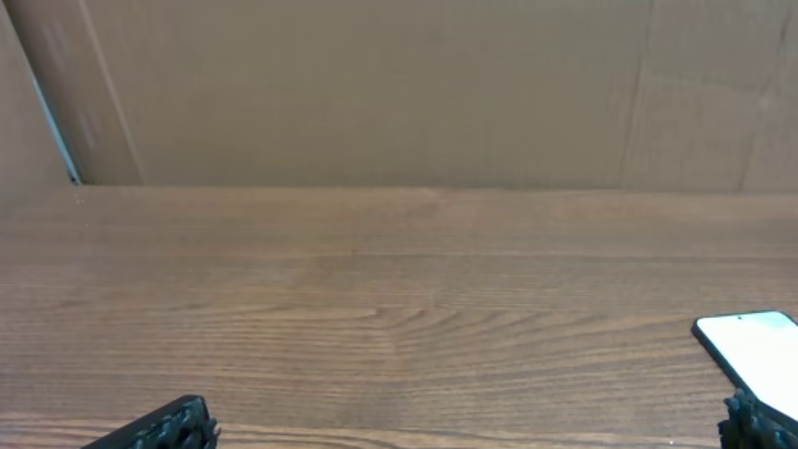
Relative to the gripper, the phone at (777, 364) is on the right.
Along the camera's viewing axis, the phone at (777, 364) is 33cm out.
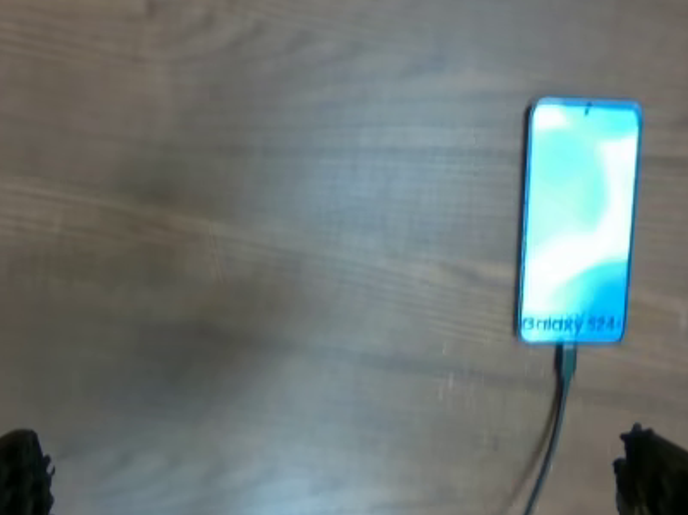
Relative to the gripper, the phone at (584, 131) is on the right.
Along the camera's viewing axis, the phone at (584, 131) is 36cm out.
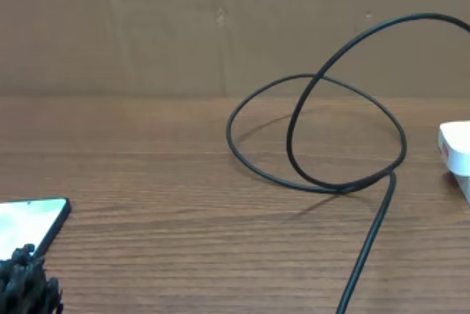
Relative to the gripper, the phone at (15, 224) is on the left.
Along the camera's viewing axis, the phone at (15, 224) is 40cm out.
